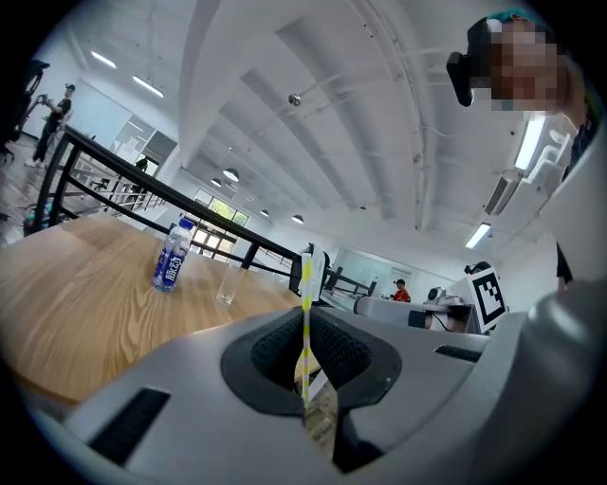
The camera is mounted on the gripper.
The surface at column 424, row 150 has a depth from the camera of 1.77 m.
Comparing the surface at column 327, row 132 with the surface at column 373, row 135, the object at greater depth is the surface at column 327, row 132.
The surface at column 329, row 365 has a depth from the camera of 0.07 m.
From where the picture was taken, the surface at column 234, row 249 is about 6.39 m away.
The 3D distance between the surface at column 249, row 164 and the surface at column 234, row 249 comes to 3.88 m.
